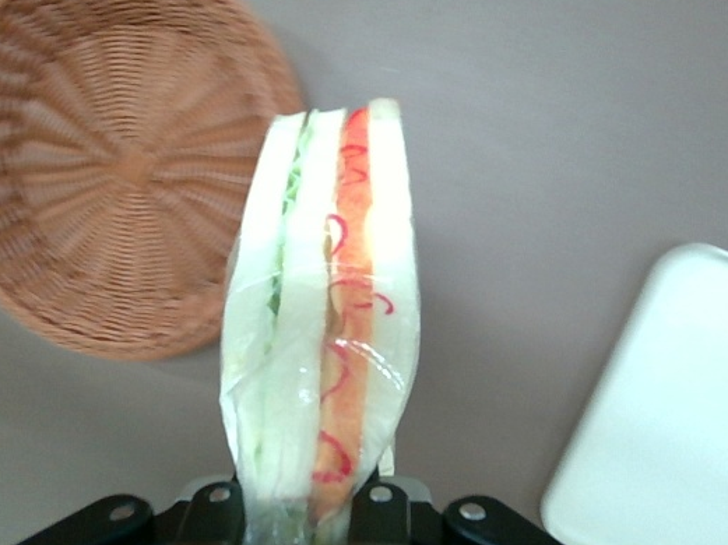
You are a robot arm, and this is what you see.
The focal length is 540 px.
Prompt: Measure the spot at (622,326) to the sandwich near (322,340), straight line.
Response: 359 mm

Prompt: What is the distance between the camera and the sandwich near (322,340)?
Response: 132 mm

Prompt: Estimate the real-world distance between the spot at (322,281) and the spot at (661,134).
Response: 361 mm

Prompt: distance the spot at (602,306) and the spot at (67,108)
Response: 453 mm

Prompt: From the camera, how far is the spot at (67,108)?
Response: 432 mm

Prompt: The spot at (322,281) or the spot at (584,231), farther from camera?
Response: the spot at (584,231)

